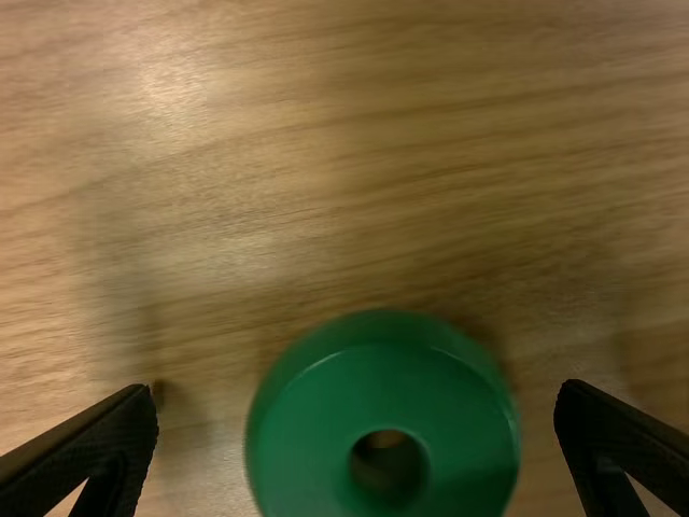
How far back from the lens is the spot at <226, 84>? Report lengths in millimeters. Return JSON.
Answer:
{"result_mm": 87}
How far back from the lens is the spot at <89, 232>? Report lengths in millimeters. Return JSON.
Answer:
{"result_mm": 90}
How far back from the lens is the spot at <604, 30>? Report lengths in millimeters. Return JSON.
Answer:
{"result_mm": 89}
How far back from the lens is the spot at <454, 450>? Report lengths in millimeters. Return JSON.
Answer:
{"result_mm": 81}
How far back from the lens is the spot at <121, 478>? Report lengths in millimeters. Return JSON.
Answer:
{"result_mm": 70}
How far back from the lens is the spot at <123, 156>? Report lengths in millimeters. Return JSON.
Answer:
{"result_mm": 88}
